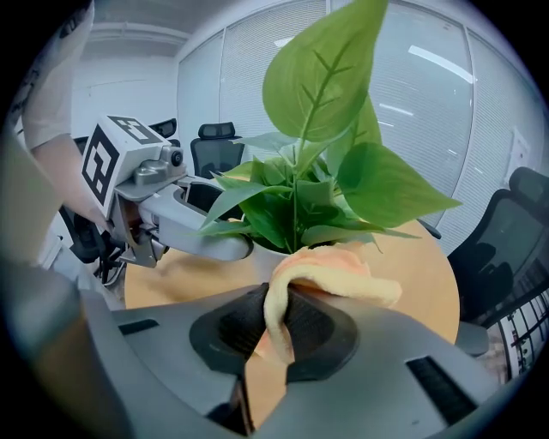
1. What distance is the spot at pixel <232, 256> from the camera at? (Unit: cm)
10.2 cm
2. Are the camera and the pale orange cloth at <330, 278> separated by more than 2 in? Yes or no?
yes
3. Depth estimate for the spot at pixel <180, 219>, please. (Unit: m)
0.088 m
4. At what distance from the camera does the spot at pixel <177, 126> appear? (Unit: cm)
150.3 cm
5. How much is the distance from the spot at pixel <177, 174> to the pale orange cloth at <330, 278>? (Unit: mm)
194 mm
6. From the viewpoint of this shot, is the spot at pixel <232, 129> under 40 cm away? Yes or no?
no
